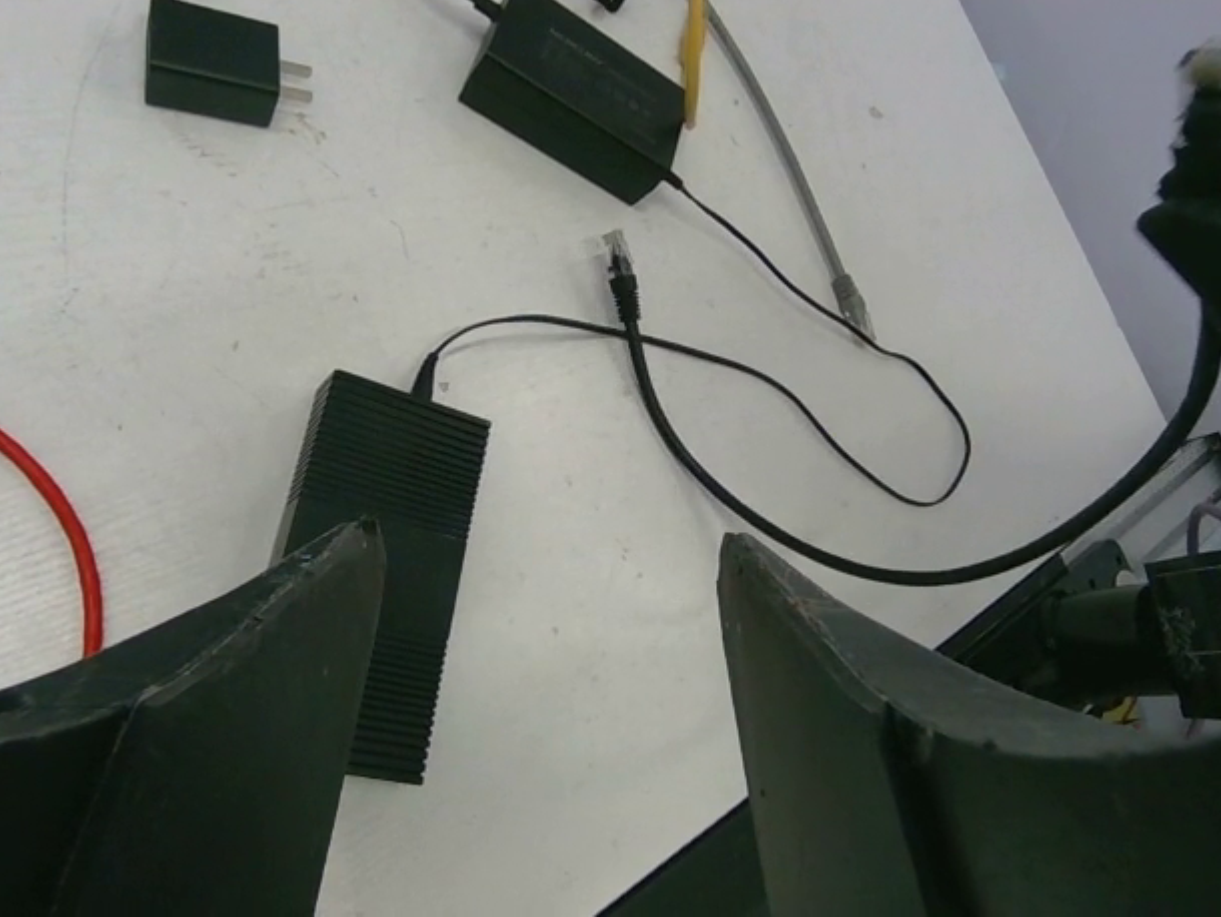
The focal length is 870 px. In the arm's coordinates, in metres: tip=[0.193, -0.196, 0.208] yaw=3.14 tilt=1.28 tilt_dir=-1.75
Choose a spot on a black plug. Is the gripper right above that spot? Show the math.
Black plug: at (217, 75)
Spot straight below the gripper: (286, 656)
Gap right in the picture ~ -0.058 m
Gap up in the picture ~ 0.213 m
Picture right, in the arm's axes = (cos(yaw), sin(yaw)) = (cos(3.14), sin(3.14)) = (-1.000, 0.002)
Picture up, in the arm's axes = (-sin(yaw), cos(yaw)) = (-0.002, -1.000)
Move = gap right * picture right + gap up * picture up = -0.058 * (-1.000, 0.002) + 0.213 * (-0.002, -1.000) = (0.058, -0.213) m
Target = tip + move = (0.193, -0.196) + (0.058, -0.213) = (0.251, -0.409) m
Length of the move = sqrt(0.058**2 + (-0.213)**2) = 0.221 m
Lined up (within 0.02 m)? 0.221 >= 0.02, so no
